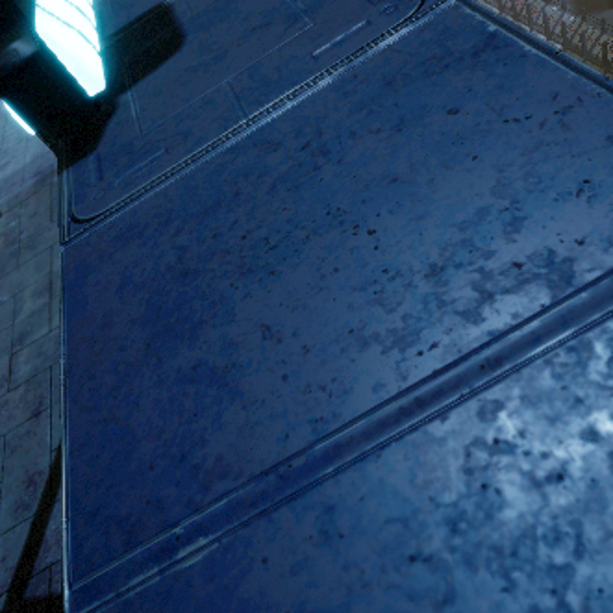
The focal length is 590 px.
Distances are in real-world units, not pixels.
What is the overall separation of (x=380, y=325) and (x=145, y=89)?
1401mm

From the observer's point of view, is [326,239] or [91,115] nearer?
[326,239]

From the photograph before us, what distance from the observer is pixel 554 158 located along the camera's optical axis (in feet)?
3.29

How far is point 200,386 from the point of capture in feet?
3.49

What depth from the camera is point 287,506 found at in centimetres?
85

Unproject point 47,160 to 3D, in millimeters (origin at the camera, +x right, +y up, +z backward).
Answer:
(-3118, 1773, -7267)

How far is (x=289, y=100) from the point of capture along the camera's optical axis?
1509 mm

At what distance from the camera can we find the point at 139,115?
6.10 feet

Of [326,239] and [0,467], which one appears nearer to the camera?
[326,239]

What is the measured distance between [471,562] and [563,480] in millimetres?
147

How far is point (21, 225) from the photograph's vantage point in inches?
257

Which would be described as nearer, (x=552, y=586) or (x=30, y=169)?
(x=552, y=586)

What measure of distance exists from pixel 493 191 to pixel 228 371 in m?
0.56

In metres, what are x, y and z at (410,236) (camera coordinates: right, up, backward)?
(0.19, 0.13, -1.05)

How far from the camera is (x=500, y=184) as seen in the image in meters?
1.02

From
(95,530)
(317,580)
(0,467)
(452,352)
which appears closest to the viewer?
(317,580)

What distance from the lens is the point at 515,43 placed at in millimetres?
1235

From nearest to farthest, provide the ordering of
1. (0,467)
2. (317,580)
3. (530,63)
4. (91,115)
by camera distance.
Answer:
(317,580) < (530,63) < (91,115) < (0,467)

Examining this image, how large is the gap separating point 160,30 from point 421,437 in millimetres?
1989

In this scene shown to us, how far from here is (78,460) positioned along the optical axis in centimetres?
109

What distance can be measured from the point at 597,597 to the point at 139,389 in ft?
2.68

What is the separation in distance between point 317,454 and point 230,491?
0.15 metres

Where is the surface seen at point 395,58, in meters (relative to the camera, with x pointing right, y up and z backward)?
(0.22, 0.59, -1.41)
